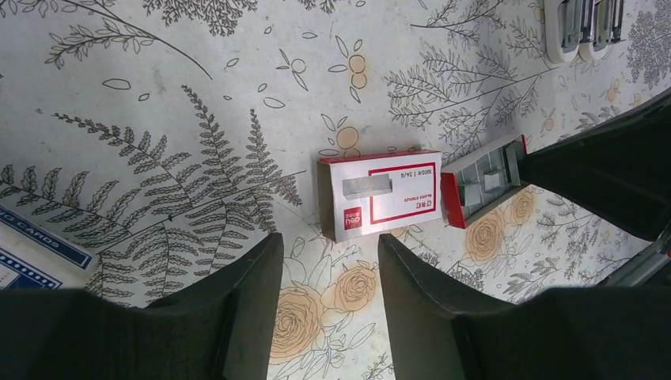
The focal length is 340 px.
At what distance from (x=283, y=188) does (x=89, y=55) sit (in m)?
0.09

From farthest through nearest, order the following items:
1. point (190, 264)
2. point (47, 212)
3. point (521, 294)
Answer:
1. point (521, 294)
2. point (190, 264)
3. point (47, 212)

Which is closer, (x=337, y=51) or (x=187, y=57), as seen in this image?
(x=187, y=57)

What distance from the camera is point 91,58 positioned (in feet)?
0.39

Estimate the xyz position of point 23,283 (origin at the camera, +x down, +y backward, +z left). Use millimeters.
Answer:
(28, -104, 97)

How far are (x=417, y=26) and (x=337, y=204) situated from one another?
0.354 feet

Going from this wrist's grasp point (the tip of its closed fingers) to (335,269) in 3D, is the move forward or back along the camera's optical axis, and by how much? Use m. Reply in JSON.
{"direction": "forward", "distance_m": 0.031}

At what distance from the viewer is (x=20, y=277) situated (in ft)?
0.34

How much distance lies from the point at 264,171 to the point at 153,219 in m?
0.05

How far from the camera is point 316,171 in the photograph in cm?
16.7

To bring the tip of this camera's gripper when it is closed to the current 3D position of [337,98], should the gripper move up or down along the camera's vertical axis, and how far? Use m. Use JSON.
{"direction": "up", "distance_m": 0.065}

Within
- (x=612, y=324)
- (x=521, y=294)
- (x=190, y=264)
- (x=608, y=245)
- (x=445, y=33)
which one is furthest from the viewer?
(x=608, y=245)

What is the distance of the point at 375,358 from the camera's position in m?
0.20

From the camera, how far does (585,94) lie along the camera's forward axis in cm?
26.7

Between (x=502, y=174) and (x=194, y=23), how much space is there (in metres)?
0.19

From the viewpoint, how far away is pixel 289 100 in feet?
0.51

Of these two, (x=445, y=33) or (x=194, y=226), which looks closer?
(x=194, y=226)

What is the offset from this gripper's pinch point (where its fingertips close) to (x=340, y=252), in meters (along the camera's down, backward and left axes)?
(0.013, -0.031, -0.004)

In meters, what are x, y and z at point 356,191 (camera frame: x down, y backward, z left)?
(-0.001, -0.161, -0.009)

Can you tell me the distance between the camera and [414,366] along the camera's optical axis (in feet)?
0.28

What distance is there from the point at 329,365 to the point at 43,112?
17.2 cm

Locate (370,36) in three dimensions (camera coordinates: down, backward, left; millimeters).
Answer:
(-79, -170, -17)

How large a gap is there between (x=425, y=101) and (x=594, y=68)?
0.18 m

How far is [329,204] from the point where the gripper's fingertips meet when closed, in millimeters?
18

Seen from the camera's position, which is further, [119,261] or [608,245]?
[608,245]

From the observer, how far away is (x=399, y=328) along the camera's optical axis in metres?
0.10

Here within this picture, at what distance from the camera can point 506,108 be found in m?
0.23
